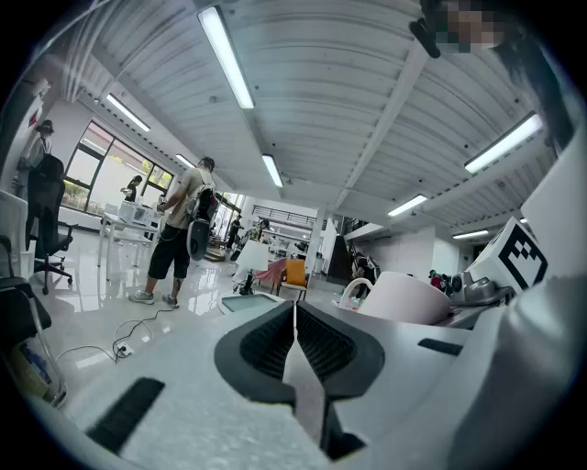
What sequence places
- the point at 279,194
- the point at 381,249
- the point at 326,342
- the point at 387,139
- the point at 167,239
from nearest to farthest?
the point at 326,342
the point at 167,239
the point at 387,139
the point at 279,194
the point at 381,249

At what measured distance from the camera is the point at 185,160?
266.7 cm

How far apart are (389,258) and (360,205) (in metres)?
2.63

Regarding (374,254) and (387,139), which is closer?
(387,139)

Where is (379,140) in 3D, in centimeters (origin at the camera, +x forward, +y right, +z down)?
(145.9, 113.6, -122.5)

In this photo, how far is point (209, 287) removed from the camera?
2.10m

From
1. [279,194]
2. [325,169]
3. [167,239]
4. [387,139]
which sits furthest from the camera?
[279,194]

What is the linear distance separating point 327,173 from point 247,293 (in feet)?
9.36

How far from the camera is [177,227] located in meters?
1.17

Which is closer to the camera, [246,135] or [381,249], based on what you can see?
[246,135]

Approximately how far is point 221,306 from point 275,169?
101.01 inches

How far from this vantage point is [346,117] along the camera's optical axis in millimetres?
1449

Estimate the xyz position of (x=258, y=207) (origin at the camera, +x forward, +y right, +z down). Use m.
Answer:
(4.500, -1.156, -0.889)

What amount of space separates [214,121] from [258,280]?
3.44 metres

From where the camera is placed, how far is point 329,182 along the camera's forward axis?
3.20 m

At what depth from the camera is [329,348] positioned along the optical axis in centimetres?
6.6

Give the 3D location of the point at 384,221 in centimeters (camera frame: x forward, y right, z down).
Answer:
(409.1, 302.1, -39.6)

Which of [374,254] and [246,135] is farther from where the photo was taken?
[374,254]

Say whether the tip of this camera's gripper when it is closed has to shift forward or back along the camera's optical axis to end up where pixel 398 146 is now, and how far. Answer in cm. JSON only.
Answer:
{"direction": "forward", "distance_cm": 144.2}

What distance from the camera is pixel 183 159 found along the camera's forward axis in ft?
8.56

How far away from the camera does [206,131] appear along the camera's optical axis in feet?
7.00

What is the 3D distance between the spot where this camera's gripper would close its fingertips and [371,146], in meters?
2.27

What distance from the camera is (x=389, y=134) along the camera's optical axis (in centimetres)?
143.4

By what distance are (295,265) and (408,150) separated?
8.563 ft

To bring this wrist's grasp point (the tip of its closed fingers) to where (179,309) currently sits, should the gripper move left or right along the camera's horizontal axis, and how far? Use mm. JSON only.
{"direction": "left", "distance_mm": 1310}

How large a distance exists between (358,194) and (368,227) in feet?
6.95

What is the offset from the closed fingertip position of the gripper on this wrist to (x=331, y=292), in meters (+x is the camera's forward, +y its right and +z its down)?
(3.910, 1.180, 1.759)
